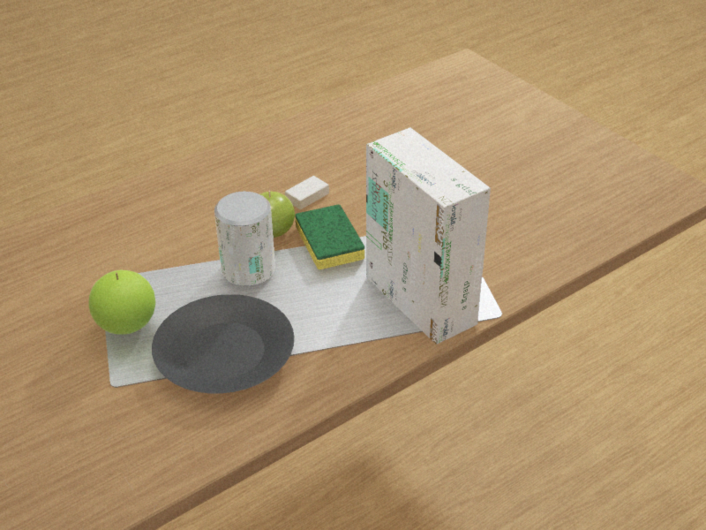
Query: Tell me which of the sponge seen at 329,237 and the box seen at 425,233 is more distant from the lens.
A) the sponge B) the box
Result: A
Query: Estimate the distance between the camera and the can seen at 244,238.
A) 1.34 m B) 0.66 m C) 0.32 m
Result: A
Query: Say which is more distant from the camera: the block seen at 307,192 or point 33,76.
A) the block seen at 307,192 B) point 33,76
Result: B
